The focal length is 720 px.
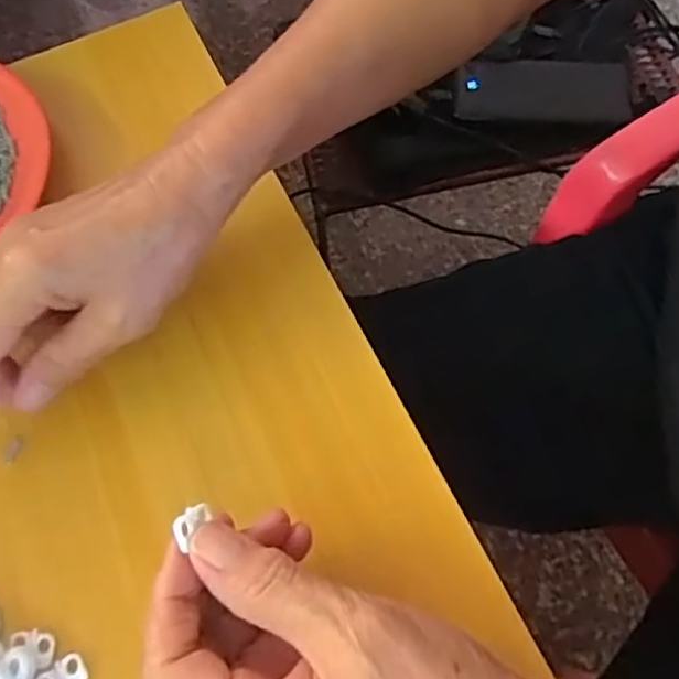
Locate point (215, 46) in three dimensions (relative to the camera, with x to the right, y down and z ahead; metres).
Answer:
(-0.203, -0.479, 1.100)

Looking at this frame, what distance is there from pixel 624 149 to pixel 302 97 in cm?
23.5

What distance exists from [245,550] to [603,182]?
325 mm

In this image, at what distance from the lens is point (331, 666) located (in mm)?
241

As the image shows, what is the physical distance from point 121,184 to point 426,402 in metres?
0.237

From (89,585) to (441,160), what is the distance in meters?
0.431

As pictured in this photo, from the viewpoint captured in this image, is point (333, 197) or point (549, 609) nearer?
point (333, 197)

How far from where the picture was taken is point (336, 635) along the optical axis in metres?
0.242

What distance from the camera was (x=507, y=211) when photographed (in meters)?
0.975

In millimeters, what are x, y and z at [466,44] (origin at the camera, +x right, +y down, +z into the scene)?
(67, -156, 360)

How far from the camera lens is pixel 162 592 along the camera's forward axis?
0.255 metres

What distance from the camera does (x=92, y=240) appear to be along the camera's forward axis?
11.35 inches

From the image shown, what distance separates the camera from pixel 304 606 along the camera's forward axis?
0.811 ft

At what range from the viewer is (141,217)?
29.1cm

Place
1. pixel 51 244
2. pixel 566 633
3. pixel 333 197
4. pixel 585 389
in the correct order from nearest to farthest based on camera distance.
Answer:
pixel 51 244 → pixel 585 389 → pixel 333 197 → pixel 566 633

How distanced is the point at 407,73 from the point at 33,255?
198 millimetres

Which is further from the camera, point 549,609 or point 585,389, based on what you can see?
point 549,609

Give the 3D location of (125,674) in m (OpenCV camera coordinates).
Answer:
(-0.083, 0.124, 0.302)

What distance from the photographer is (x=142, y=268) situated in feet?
0.960

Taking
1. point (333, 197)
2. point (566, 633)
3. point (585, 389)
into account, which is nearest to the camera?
point (585, 389)

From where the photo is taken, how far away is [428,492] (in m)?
0.331

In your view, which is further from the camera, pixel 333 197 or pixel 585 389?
pixel 333 197
